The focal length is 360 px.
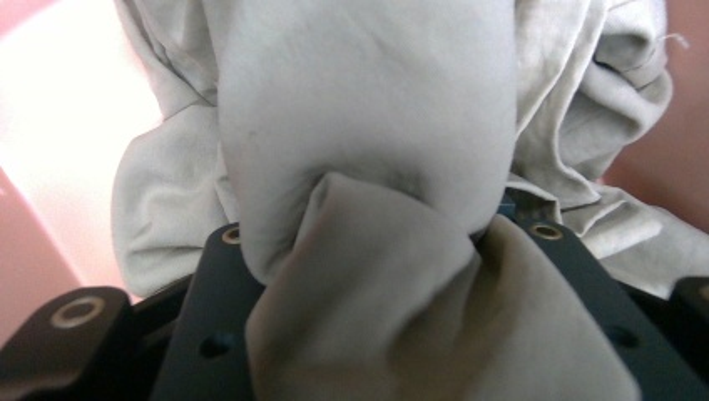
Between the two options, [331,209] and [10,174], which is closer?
[331,209]

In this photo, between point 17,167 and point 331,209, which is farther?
point 17,167

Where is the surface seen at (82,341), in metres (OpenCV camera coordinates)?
(-0.043, 0.022, 0.057)

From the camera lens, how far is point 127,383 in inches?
2.47

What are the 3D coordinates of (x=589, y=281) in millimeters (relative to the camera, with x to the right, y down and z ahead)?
(46, 16, 71)

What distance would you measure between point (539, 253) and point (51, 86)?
0.15 meters

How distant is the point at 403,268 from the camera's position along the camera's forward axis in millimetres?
64

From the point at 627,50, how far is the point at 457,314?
0.327 ft

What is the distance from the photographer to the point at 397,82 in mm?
67

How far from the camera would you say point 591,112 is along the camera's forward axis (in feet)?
0.38

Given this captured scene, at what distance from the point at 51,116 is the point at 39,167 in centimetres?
1.8

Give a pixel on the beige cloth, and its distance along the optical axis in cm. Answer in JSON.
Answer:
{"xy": [368, 109], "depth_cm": 6.9}

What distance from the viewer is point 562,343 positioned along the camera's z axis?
5.5 centimetres

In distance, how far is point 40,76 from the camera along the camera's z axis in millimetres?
113

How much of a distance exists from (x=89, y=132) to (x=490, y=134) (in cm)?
12.3

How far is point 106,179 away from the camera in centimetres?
12.0

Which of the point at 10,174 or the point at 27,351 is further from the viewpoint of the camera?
the point at 10,174

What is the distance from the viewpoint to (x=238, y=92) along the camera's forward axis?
0.07 m
